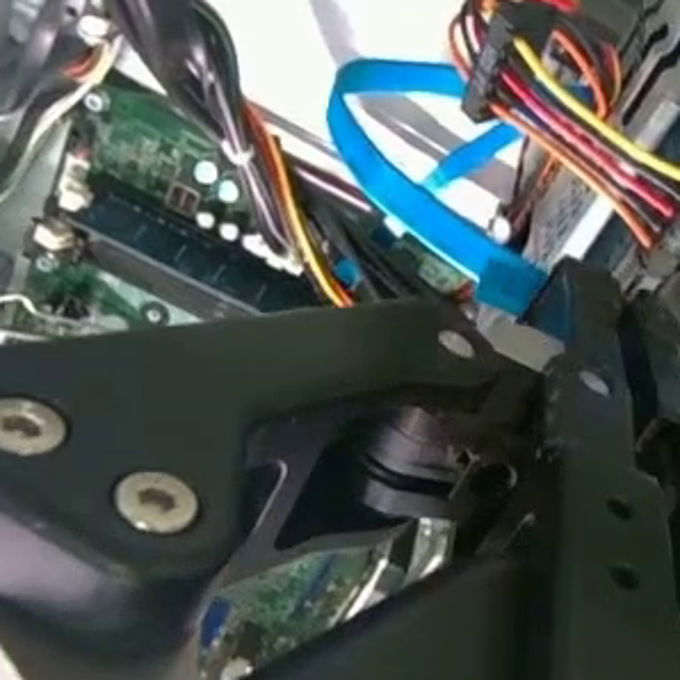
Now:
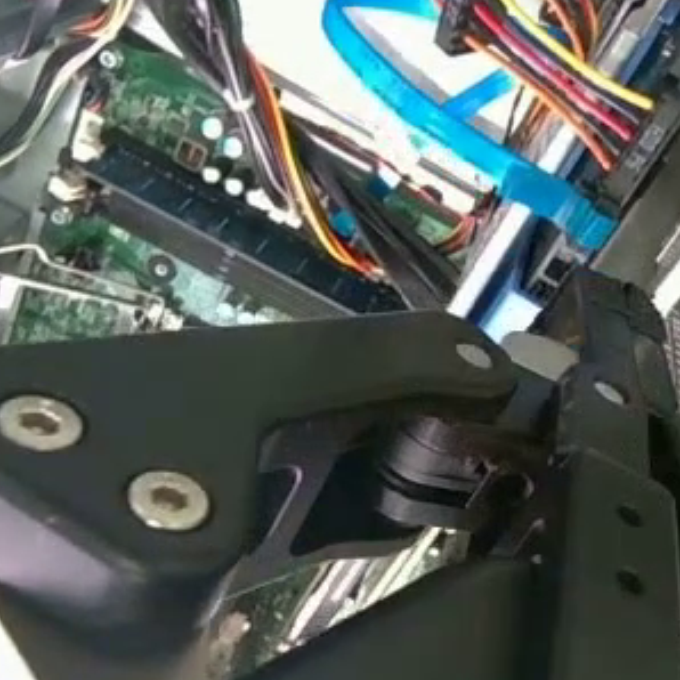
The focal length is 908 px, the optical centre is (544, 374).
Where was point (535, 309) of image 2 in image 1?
hidden
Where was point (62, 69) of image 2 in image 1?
[46, 114]
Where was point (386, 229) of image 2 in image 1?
[393, 278]
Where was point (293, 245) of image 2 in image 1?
[292, 291]
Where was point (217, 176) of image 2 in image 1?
[212, 221]
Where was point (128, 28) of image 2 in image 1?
[115, 70]
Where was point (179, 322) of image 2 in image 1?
hidden
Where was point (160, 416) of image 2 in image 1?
on the gripper
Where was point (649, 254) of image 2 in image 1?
out of view
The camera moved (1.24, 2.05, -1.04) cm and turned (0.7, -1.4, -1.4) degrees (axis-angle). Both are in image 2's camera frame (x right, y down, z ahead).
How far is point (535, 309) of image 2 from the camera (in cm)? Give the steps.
Match in image 1: hidden, so can't triangulate
Depth ≈ 21.2 cm
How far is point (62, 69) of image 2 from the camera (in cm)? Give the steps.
Match in image 1: (46, 114)
Lens distortion: too large to triangulate
Depth ≈ 32.6 cm
